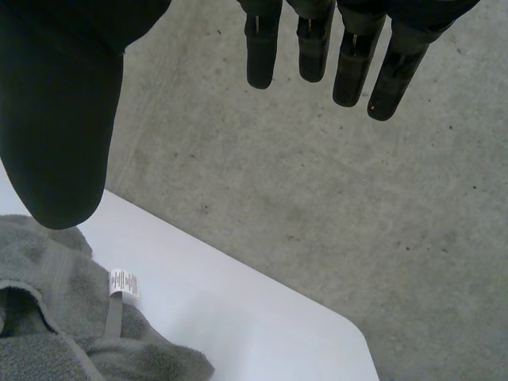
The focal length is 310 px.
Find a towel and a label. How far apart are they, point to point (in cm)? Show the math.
Towel: pixel (55, 274), depth ≈ 37.8 cm
Label: pixel (124, 282), depth ≈ 40.6 cm
Difference in the image plane ≈ 7.4 cm
Depth difference = 40.6 − 37.8 = 2.8 cm
Total distance = √(difference in the image plane² + depth difference²) = √(7.4² + 2.8²) = 7.9 cm
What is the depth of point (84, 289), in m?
0.384
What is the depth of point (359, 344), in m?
0.641
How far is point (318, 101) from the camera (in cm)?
64.1
